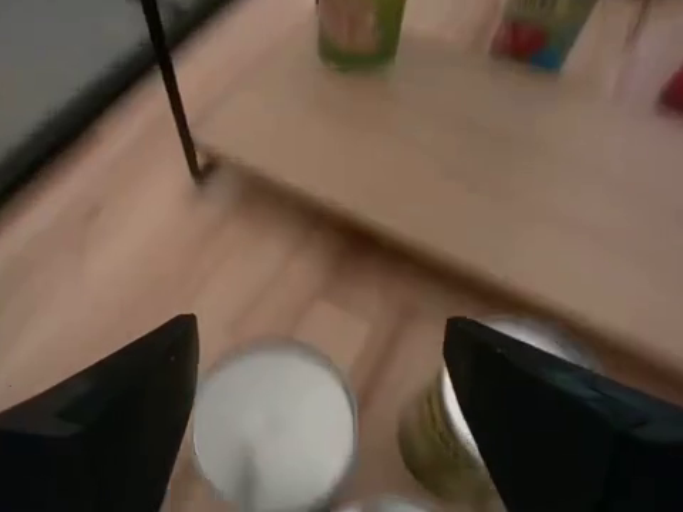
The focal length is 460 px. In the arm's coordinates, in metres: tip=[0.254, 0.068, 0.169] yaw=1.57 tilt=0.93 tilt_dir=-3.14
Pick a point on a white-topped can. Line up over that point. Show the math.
White-topped can: at (266, 435)
Going straight down, the gripper lands at: (316, 426)
Error right in the image ≈ -0.019 m
Error up in the image ≈ -0.004 m
Image right, in the arm's axes = (cos(yaw), sin(yaw)) = (cos(1.57), sin(1.57)) = (0.001, 1.000)
Image up, in the arm's axes = (-sin(yaw), cos(yaw)) = (-1.000, 0.001)
Move = error right × image right + error up × image up = -0.019 × (0.001, 1.000) + (-0.004) × (-1.000, 0.001) = (0.004, -0.019) m
New position = tip + move = (0.254, 0.068) + (0.004, -0.019) = (0.258, 0.049) m
Distance to move = √(0.004² + (-0.019)²) = 0.019 m
Lined up to begin with (within 0.02 m)? 0.019 < 0.02, so yes
